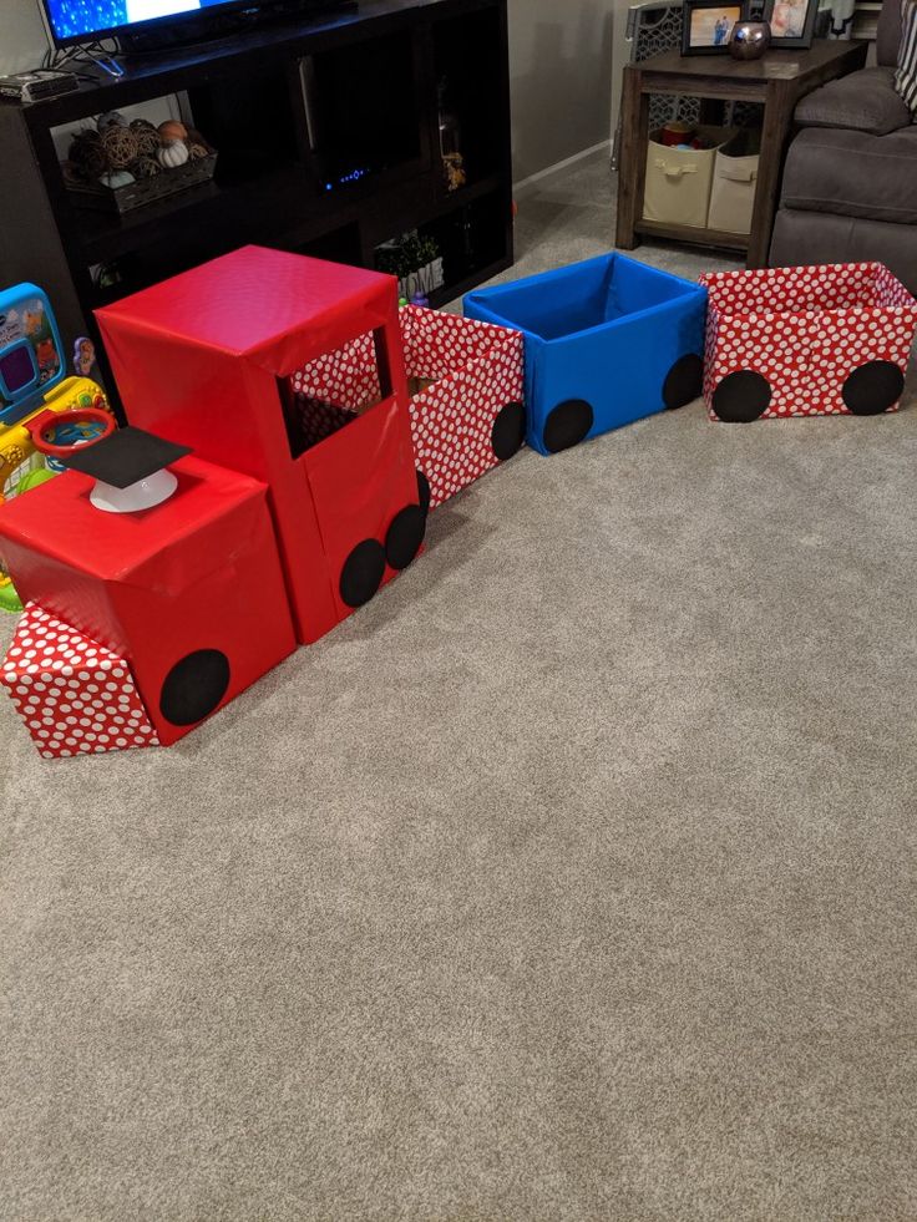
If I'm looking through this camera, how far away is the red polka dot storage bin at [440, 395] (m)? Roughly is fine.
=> 2.9
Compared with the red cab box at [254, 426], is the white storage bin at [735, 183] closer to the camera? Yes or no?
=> No
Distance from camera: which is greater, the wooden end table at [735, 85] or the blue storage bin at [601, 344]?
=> wooden end table
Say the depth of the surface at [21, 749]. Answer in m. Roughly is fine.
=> 2.5
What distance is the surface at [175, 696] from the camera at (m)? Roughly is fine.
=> 2.5
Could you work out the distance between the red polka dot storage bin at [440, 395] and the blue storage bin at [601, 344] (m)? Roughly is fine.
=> 0.4
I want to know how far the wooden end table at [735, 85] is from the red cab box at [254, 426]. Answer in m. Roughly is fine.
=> 1.9
